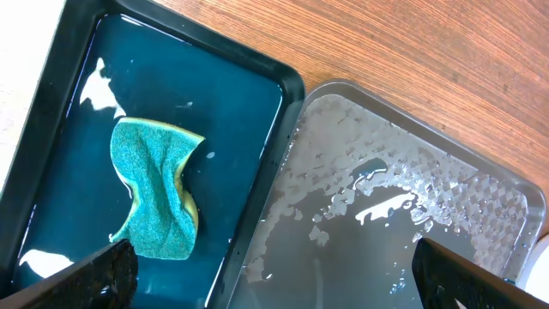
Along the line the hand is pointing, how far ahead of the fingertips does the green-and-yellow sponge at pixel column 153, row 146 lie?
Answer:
13.0 cm
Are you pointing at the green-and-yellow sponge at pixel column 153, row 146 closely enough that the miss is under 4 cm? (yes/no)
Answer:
no
